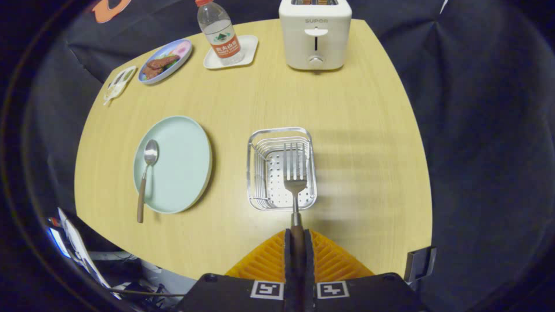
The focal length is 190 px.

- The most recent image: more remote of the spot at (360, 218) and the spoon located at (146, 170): spoon located at (146, 170)
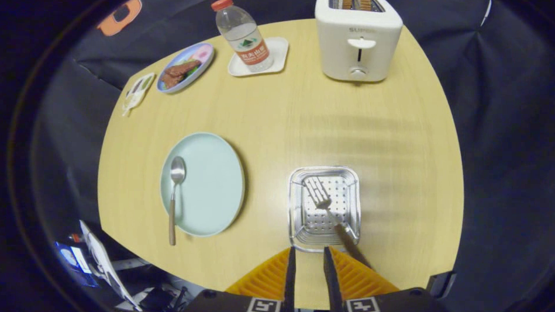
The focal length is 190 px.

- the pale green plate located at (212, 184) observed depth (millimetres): 336
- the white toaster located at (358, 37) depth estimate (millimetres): 185
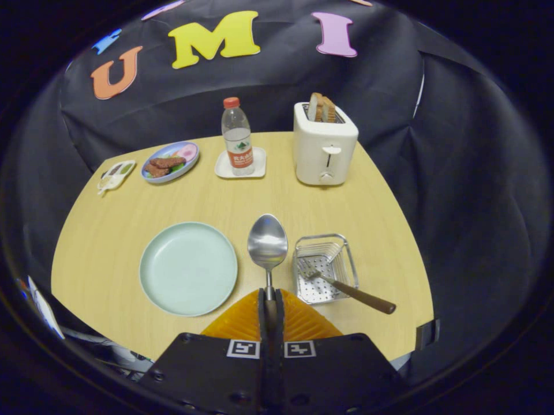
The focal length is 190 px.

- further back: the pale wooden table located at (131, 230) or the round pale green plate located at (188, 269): pale wooden table
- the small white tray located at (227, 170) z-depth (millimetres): 485
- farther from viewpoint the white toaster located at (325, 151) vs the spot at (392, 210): spot at (392, 210)
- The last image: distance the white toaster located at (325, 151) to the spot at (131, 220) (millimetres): 510
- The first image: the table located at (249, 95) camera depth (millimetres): 365
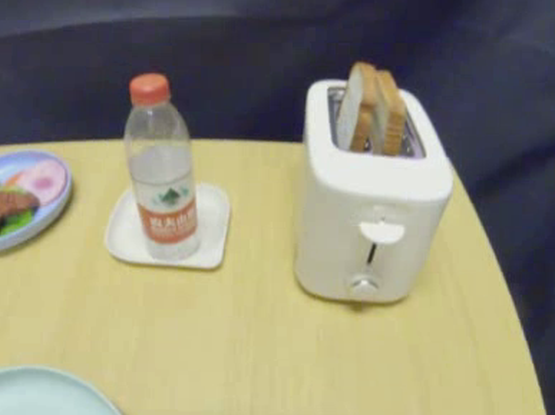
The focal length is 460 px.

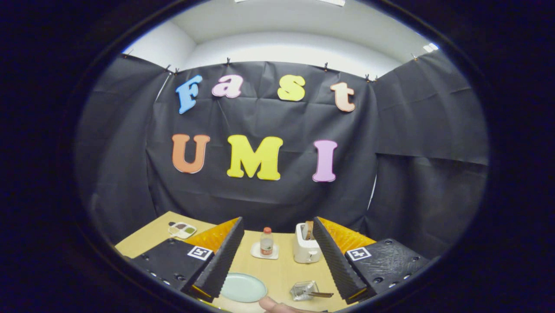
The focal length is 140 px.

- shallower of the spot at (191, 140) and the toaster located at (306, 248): toaster located at (306, 248)
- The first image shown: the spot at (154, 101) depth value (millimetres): 411
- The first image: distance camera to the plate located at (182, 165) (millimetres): 330
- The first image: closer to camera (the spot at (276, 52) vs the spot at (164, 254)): spot at (164, 254)
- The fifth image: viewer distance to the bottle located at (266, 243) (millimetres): 476
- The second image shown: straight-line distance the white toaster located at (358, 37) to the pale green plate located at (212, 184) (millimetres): 363
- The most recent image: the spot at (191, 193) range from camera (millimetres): 821
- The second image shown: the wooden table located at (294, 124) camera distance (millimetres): 329
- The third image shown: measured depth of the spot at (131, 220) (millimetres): 382
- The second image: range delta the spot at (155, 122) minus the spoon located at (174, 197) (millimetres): 119
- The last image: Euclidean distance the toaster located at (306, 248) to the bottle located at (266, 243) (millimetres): 165
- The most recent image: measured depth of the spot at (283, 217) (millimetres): 837
